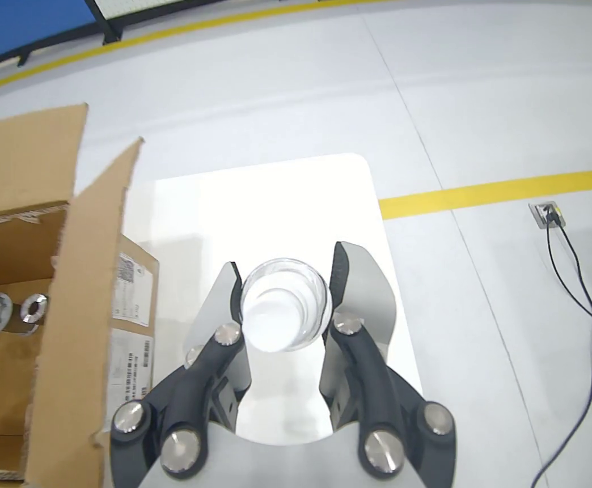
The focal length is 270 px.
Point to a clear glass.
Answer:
(280,315)

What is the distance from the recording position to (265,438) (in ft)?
1.01

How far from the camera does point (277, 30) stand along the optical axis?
175.7 centimetres

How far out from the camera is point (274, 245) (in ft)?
1.32

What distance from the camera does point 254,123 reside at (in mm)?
1407

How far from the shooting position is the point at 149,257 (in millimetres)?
377

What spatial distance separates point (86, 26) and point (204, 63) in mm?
950

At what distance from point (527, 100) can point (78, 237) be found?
6.437 ft

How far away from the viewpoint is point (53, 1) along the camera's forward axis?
1.57 m

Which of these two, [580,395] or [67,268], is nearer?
[67,268]

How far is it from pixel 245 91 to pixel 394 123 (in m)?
0.83

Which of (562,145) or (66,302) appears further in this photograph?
(562,145)

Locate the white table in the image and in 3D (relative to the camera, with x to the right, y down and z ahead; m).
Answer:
(280, 192), at (-0.027, -0.076, 0.439)

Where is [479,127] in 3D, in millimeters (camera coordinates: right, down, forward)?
(883, -558, 1302)

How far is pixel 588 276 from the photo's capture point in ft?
3.03

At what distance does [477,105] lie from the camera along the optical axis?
4.503 feet

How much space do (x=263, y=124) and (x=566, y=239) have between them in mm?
1384

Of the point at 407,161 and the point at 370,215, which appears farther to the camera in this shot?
the point at 407,161

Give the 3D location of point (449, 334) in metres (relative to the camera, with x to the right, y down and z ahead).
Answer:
(0.489, 0.297, 0.866)
